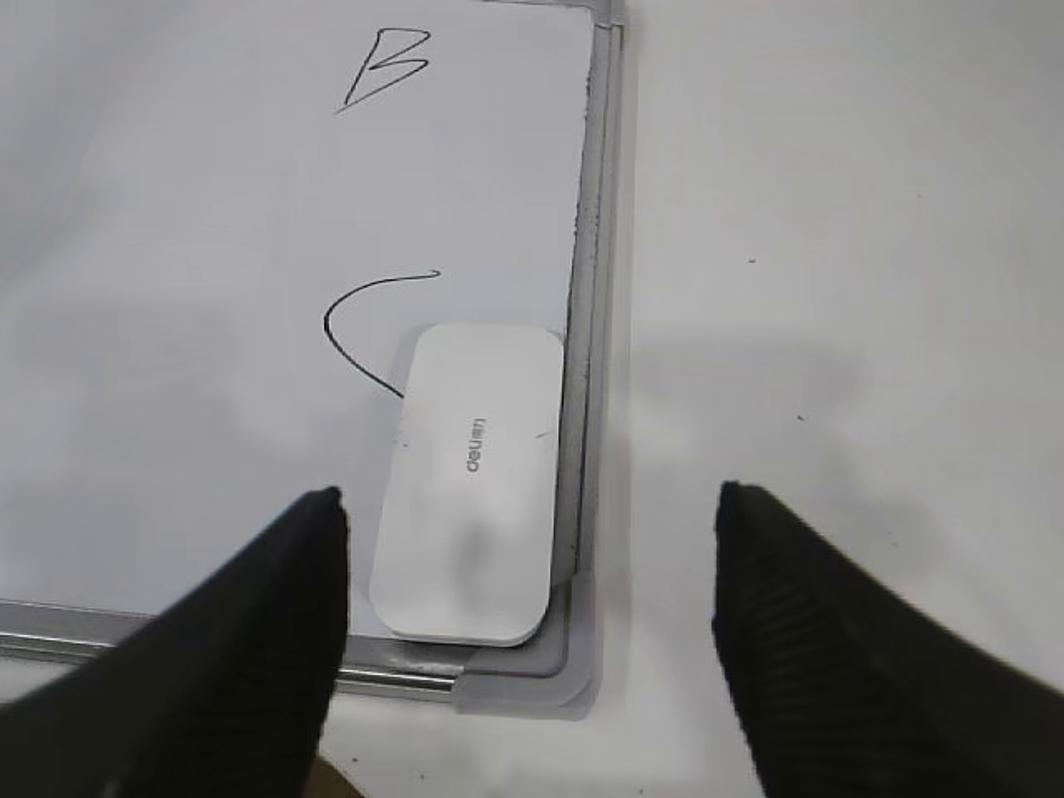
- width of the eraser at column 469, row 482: 61 millimetres
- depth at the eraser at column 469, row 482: 294 millimetres
